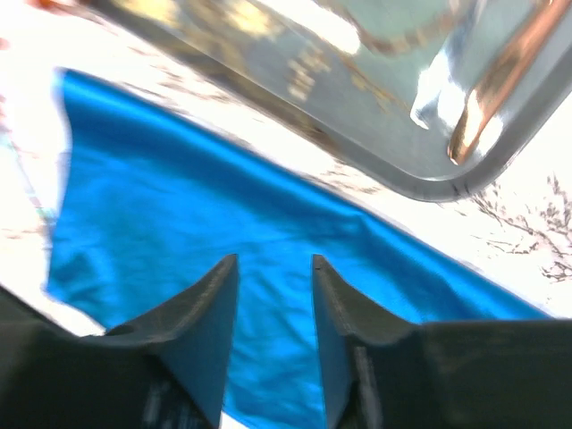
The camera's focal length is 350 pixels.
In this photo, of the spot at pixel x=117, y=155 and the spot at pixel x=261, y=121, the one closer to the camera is the spot at pixel x=261, y=121.
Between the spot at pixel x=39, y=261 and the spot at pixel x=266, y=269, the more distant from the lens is the spot at pixel x=39, y=261.
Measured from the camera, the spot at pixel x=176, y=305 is 9.1 cm away.
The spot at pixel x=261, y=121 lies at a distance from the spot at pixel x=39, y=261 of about 28.7 cm.
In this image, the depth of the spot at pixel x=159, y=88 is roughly 27.1 cm.
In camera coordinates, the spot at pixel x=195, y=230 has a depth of 29.4 cm.
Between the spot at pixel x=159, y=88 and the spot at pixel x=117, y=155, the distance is 6.8 cm.
